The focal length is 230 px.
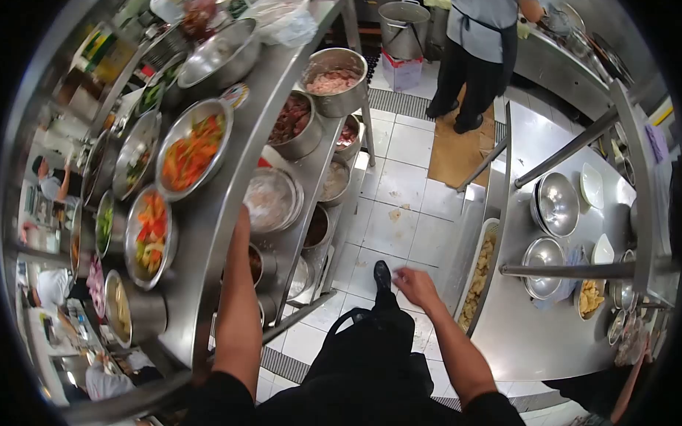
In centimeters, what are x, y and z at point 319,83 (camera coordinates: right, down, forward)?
(-6.9, -40.3, 62.0)

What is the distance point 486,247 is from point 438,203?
0.670 m

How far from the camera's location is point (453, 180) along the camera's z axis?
1382 millimetres

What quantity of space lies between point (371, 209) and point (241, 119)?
3.928 ft

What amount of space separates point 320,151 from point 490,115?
1654 mm

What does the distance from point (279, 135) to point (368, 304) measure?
110.4cm

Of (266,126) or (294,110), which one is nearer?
(266,126)

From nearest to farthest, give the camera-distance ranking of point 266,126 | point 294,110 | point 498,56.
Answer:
point 266,126 → point 294,110 → point 498,56

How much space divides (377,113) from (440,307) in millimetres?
1513

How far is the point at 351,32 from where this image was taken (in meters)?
0.486

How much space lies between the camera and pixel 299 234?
601 millimetres

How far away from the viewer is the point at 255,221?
53.8 cm

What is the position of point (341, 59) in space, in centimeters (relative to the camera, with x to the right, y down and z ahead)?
(0.1, -47.9, 58.7)

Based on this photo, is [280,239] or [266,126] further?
[280,239]

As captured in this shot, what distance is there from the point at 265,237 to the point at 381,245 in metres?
0.932

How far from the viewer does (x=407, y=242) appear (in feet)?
4.528

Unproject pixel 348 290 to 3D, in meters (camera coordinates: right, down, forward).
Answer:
(0.046, 0.494, 1.376)

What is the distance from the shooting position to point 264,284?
1.896ft

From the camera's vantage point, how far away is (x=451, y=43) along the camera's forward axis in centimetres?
79.4

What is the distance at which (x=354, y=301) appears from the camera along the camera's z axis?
1353 millimetres

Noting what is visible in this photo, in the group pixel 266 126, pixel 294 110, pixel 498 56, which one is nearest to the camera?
pixel 266 126

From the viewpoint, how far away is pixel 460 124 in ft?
4.288
